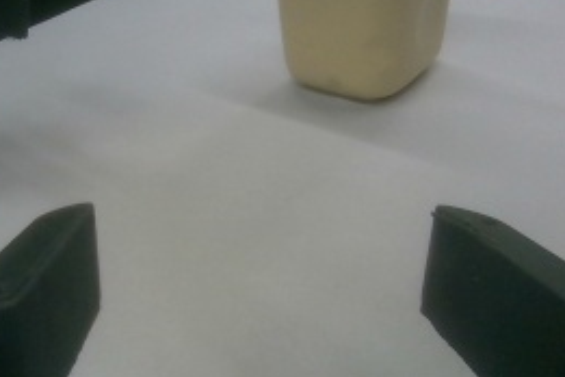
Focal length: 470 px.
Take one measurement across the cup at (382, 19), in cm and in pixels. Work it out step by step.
Actual size ≈ 9.8 cm
Endpoints: (280, 19), (444, 19)
Size in pixels = 444 - 280 = 164 px
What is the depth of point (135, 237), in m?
0.235
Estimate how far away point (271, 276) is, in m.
0.201
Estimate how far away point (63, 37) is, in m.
0.483
